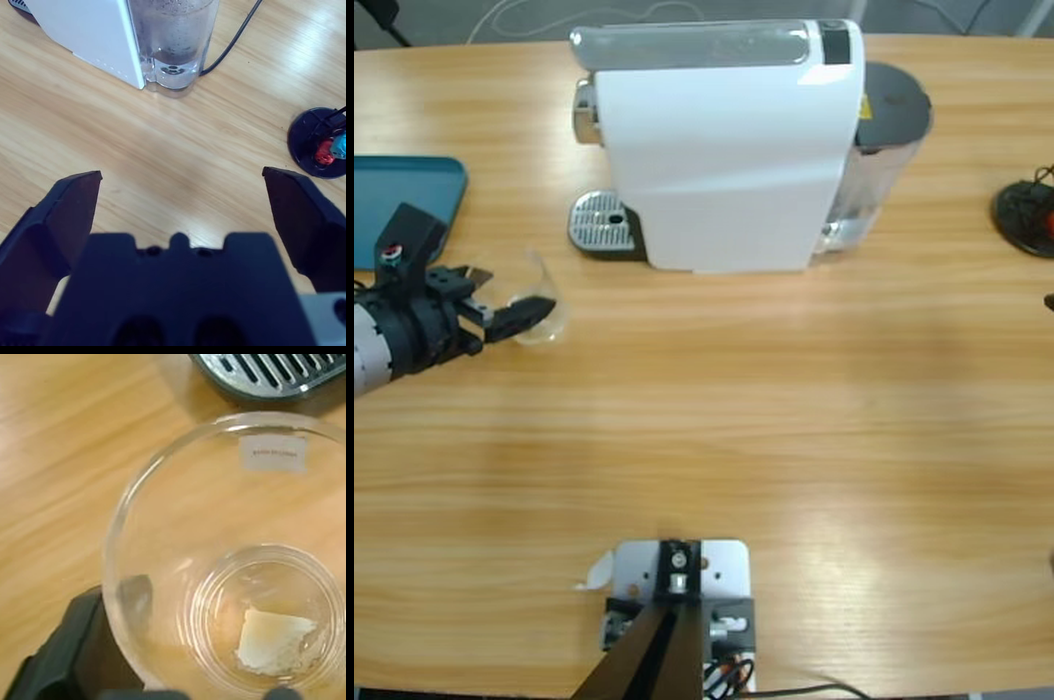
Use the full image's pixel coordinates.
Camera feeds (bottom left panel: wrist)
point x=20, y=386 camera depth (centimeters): 23
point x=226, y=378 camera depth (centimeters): 18
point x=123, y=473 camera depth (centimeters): 20
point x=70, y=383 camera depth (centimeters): 22
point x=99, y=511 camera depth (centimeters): 19
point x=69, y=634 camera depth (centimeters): 10
